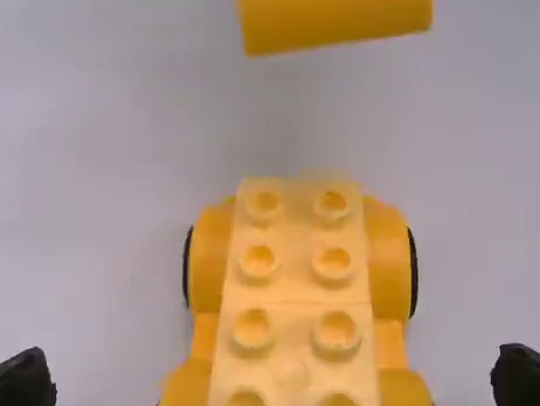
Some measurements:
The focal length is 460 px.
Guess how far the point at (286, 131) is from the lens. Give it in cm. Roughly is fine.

20 cm

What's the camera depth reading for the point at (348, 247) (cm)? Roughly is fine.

11 cm

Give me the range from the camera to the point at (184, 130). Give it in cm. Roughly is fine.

20 cm

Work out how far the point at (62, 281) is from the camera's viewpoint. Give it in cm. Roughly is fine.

15 cm

